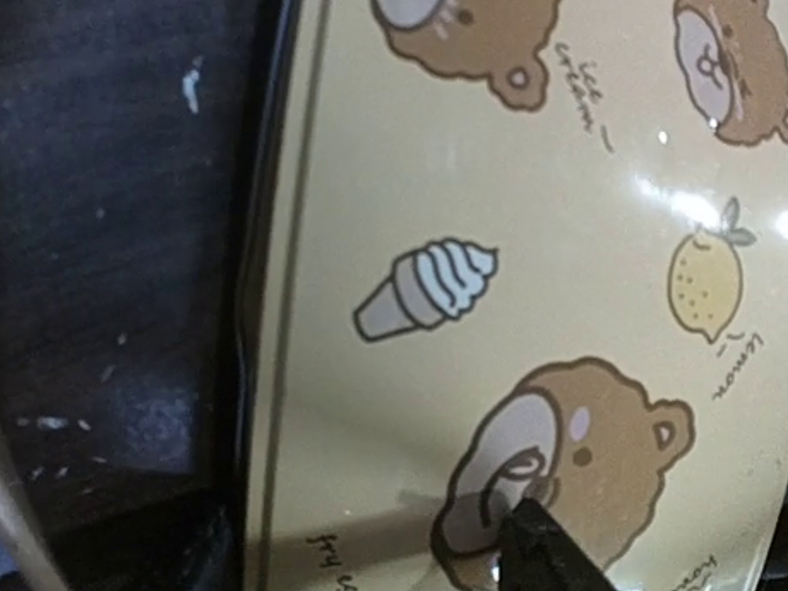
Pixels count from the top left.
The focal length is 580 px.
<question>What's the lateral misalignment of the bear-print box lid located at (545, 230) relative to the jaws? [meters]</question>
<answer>0.028 to the right</answer>
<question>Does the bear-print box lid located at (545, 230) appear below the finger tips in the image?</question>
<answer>no</answer>
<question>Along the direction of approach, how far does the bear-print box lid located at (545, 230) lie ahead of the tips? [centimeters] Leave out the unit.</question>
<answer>1.8</answer>
